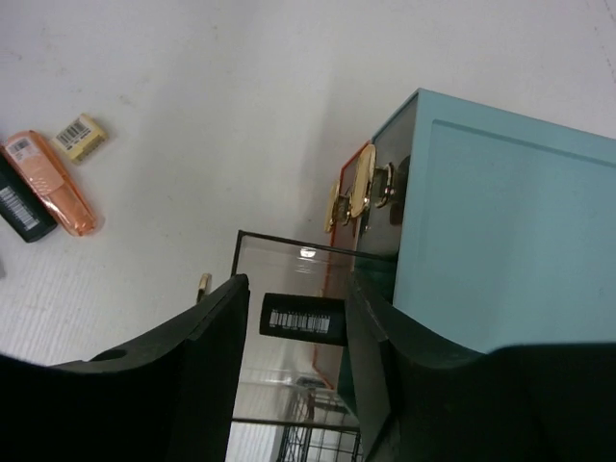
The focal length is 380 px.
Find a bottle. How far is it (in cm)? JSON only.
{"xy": [31, 156], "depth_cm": 26.5}
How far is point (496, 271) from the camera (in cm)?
17.7
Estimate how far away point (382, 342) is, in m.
0.081
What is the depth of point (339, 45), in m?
0.335
